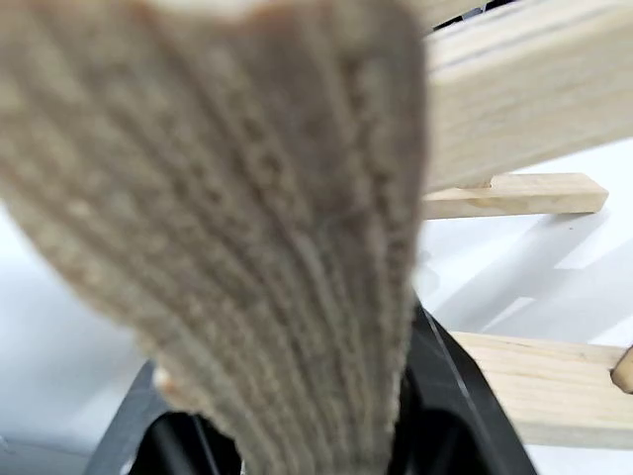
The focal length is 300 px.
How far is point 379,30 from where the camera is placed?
0.167ft

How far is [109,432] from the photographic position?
0.061 meters

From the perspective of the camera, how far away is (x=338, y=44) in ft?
0.178

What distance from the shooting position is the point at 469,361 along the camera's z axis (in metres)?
0.065

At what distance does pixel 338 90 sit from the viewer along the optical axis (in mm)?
56

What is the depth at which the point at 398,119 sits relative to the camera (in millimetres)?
57

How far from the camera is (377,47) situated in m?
0.051

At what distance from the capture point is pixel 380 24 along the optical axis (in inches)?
2.00
